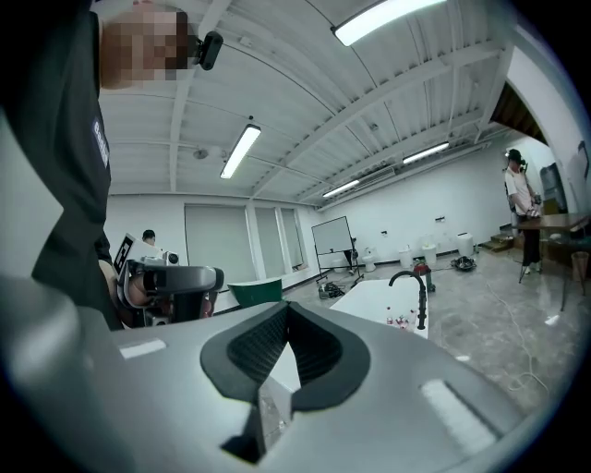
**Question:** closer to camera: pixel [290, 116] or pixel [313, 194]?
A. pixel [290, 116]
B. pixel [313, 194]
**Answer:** A. pixel [290, 116]

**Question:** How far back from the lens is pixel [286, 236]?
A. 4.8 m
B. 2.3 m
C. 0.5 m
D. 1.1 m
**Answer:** A. 4.8 m

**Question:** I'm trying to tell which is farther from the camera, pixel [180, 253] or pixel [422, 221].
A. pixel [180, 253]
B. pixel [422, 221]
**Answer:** B. pixel [422, 221]

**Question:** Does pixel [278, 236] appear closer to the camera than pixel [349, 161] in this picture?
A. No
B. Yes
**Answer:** A. No

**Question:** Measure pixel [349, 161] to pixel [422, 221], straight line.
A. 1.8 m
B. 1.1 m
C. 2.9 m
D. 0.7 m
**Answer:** C. 2.9 m

